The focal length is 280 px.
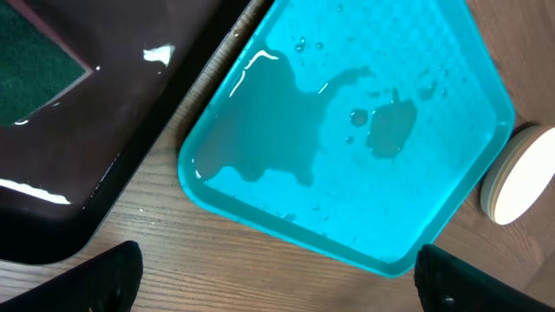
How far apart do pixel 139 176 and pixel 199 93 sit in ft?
0.268

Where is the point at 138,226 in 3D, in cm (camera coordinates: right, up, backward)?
(-11.9, -5.9, -23.9)

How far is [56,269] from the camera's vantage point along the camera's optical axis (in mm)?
224

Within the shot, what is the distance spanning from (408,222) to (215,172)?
31.0 cm

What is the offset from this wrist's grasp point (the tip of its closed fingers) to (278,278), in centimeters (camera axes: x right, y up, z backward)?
(0.2, -11.4, -24.6)

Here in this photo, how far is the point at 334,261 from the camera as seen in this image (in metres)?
0.375

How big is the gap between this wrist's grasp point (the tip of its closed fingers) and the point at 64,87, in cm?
15.2

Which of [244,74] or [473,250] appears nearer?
[244,74]

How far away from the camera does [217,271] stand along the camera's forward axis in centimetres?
29.6

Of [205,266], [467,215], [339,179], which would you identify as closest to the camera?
[205,266]

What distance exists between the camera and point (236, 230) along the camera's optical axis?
285 mm

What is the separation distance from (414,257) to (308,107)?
1.085ft

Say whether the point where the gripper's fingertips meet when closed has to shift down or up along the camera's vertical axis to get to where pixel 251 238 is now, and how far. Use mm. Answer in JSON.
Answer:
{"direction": "down", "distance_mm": 53}

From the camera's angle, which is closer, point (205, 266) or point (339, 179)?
point (205, 266)

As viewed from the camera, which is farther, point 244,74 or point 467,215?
point 467,215

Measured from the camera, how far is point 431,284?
0.086m

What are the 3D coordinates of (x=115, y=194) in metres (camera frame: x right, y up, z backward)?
(-0.108, -0.025, -0.185)

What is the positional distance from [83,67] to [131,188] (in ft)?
0.330

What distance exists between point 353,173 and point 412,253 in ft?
0.725

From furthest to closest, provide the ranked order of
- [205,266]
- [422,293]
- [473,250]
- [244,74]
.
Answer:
[473,250]
[205,266]
[244,74]
[422,293]

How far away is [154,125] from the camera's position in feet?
0.632

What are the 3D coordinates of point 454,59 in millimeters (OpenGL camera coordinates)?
(205, 114, -324)

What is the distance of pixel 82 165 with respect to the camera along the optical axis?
0.653 ft

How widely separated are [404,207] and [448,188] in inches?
3.60

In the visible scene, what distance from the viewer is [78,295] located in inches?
2.59

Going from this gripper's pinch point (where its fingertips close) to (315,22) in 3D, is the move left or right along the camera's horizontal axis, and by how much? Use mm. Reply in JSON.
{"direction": "right", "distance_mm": 32}

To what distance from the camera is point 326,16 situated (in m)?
0.236
